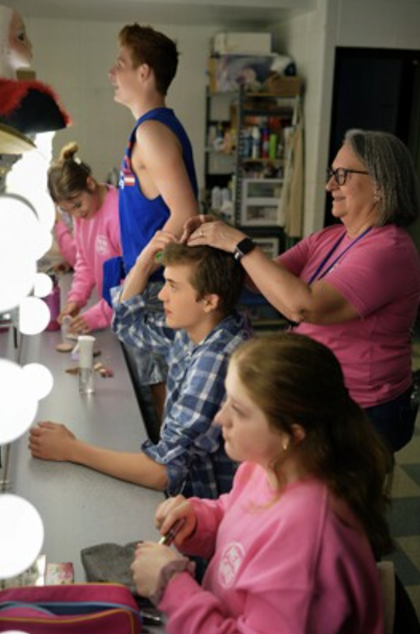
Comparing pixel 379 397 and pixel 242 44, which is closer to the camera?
pixel 379 397

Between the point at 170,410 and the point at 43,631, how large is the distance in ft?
2.75

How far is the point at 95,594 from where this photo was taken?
3.29 feet

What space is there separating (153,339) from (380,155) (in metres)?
0.80

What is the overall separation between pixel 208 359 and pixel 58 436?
41 centimetres

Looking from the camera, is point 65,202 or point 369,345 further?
point 65,202

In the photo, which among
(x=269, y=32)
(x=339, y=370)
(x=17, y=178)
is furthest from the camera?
(x=269, y=32)

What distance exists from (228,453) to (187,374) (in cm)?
50

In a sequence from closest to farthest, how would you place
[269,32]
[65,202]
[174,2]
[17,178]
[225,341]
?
[17,178] → [225,341] → [65,202] → [174,2] → [269,32]

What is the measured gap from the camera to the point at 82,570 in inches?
46.7

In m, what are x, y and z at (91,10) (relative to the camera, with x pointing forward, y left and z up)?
(5.22, 0.94, 2.42)

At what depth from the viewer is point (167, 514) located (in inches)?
47.1

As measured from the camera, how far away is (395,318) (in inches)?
68.0

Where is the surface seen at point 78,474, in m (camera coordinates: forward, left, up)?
(1.52, 0.30, -0.36)

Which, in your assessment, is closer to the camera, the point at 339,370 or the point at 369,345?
the point at 339,370

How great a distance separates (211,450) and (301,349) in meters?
0.53

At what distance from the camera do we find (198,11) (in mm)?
5117

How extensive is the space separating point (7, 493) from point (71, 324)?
1.16 meters

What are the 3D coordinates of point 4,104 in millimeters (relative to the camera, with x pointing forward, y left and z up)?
(1234, 383, 397)

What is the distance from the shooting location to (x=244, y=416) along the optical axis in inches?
40.4

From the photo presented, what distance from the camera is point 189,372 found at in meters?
1.53

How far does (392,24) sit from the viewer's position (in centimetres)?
482

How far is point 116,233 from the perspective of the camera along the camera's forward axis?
274 cm
